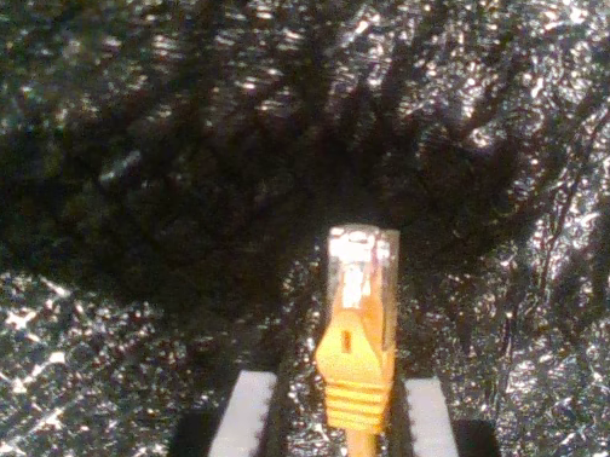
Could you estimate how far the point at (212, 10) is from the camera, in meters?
0.117 m.
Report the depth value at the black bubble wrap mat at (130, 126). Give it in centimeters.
12.2 cm.
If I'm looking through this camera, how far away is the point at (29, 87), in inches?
4.6 in.
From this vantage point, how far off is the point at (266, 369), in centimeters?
14.2 cm.
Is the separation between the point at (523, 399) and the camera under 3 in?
Nope.
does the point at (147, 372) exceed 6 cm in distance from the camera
Yep.
